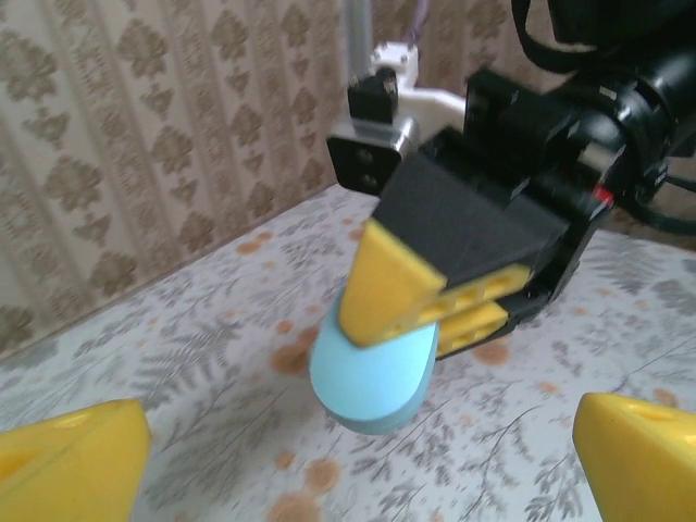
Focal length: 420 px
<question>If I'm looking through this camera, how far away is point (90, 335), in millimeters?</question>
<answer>Approx. 525 mm.</answer>
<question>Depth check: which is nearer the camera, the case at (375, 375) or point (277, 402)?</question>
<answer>The case at (375, 375).</answer>
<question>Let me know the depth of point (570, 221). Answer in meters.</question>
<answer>Approx. 0.138 m.</answer>
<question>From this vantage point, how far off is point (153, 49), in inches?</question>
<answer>Approx. 22.0 in.</answer>
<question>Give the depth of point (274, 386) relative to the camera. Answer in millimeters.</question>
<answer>Approx. 440 mm.</answer>
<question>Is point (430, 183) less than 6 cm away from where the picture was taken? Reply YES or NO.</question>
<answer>NO.</answer>
